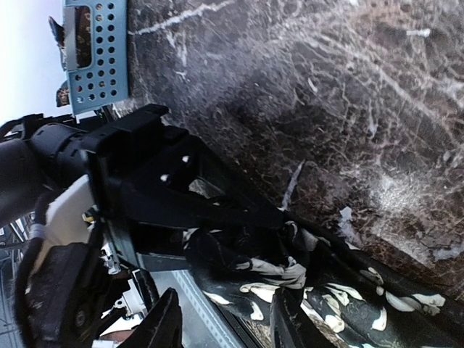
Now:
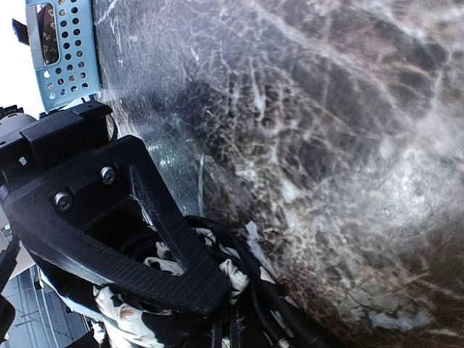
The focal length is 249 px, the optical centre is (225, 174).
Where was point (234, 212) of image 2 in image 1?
[330, 202]
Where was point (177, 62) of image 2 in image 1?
[288, 88]
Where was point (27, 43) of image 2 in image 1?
[62, 43]
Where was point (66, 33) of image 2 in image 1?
[100, 39]
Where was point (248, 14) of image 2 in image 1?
[373, 73]
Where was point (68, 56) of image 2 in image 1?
[100, 61]
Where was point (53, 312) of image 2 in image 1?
hidden
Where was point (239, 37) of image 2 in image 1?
[362, 85]
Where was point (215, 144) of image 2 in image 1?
[322, 152]
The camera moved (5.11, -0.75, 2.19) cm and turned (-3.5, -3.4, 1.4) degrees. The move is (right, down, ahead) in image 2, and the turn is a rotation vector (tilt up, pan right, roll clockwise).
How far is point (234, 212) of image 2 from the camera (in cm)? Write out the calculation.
Same point in image 1: (330, 202)
Lens distortion: too large to triangulate
Estimated depth: about 8.2 cm
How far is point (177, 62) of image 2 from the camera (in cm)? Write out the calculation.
Same point in image 1: (288, 88)
Lens distortion: too large to triangulate
Estimated depth: about 8.1 cm
